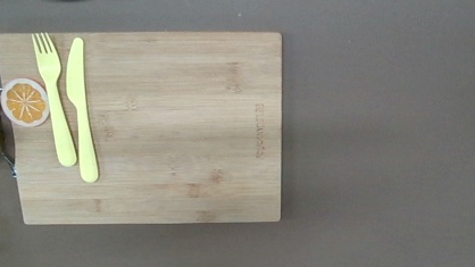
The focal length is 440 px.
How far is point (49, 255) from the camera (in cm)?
58.6
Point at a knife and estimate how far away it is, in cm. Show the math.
Pixel: (75, 61)
Edge pixels: (72, 45), (88, 180)
Size in the image = √((88 − 72)² + (180 − 45)²) = 136 px
Physical size ≈ 16.3 cm
Distance from the camera = focal length × physical size ÷ size in the image = 440 × 16.3 ÷ 136 = 52.7 cm
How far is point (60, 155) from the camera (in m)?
0.532
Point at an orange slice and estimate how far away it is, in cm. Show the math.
Pixel: (25, 107)
Edge pixels: (0, 102), (47, 102)
Size in the image = 47 − 0 = 47 px
Physical size ≈ 5.6 cm
Distance from the camera = focal length × physical size ÷ size in the image = 440 × 5.6 ÷ 47 = 52.4 cm
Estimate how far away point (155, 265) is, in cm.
59.5
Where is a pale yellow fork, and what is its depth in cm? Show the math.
Pixel: (48, 57)
Edge pixels: (42, 33), (69, 166)
Size in the image = √((69 − 42)² + (166 − 33)²) = 136 px
Physical size ≈ 15.8 cm
Distance from the camera = focal length × physical size ÷ size in the image = 440 × 15.8 ÷ 136 = 51.1 cm
